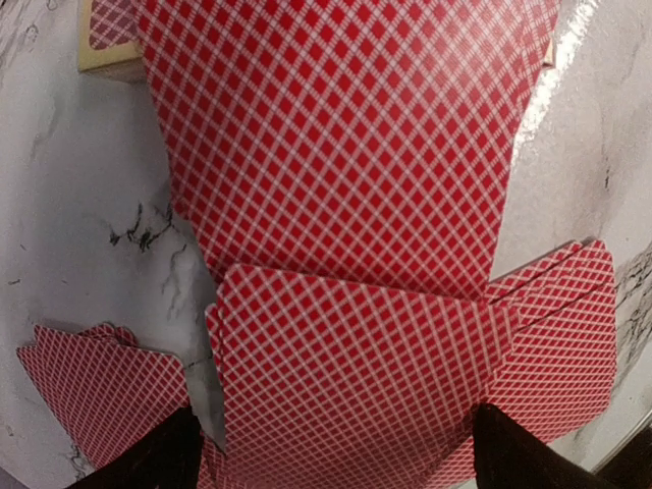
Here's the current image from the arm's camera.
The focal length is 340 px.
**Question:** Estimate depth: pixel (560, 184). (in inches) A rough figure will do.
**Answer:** Approximately 3 inches.

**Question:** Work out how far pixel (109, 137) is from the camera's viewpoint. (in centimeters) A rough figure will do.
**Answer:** Approximately 7 centimeters.

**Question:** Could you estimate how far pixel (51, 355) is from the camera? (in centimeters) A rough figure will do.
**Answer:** Approximately 9 centimeters.

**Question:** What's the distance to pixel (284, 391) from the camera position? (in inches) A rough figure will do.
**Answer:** Approximately 3 inches.

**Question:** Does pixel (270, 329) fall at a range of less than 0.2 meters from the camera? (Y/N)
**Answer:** Y.

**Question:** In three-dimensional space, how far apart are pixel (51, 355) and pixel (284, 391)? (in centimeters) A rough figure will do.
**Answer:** Approximately 9 centimeters.

